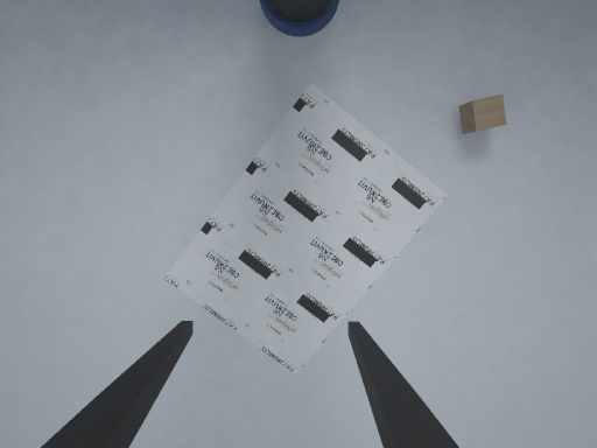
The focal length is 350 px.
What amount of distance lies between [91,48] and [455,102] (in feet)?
1.383

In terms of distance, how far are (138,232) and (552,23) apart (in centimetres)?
53.6

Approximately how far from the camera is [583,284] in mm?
436

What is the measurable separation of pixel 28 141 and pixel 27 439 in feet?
1.301

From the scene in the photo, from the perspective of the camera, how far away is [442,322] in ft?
1.460

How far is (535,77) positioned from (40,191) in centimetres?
59.8

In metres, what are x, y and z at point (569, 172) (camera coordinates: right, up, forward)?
(0.322, 0.062, 0.416)

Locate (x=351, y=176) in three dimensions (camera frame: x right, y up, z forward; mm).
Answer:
(63, 56, 418)

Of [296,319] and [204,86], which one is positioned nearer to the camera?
[204,86]

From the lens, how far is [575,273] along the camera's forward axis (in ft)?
1.424

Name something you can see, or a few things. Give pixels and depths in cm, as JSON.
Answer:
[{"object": "cube", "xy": [483, 113], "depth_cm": 37.5}]

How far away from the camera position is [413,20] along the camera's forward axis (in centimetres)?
39.2

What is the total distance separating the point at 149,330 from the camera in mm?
450

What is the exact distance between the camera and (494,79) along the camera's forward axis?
0.401 metres

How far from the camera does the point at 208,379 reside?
460 millimetres

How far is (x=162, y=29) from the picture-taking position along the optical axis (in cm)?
39.6

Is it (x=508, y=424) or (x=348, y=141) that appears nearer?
(x=348, y=141)
